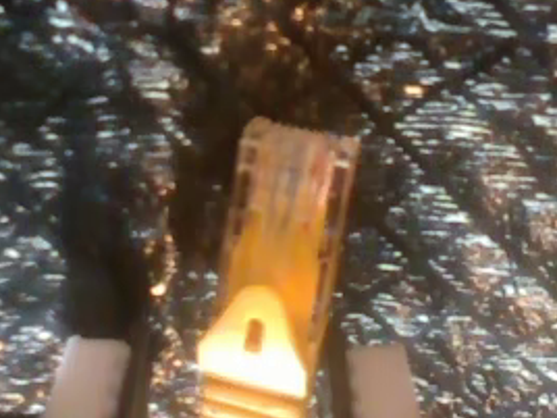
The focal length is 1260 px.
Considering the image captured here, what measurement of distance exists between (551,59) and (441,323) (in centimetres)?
3.7

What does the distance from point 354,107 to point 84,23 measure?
0.03 meters

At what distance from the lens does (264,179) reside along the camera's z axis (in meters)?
0.13

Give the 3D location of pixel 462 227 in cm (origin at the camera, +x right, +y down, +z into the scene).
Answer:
(2.0, 0.2, 14.2)

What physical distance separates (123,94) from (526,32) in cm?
4.1

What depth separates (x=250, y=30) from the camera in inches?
4.79

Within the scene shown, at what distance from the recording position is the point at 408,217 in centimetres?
14.0

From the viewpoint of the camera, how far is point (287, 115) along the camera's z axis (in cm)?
12.9

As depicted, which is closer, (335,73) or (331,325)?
(335,73)

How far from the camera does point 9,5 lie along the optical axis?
0.12m

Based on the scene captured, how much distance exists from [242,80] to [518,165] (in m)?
0.03

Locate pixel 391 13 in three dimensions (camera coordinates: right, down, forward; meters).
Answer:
(0.011, -0.019, 0.123)

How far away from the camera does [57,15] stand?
118 millimetres

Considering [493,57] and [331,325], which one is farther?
[331,325]

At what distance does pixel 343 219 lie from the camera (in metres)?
0.13

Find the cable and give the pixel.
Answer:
(269, 290)

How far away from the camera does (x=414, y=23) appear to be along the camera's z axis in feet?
0.41
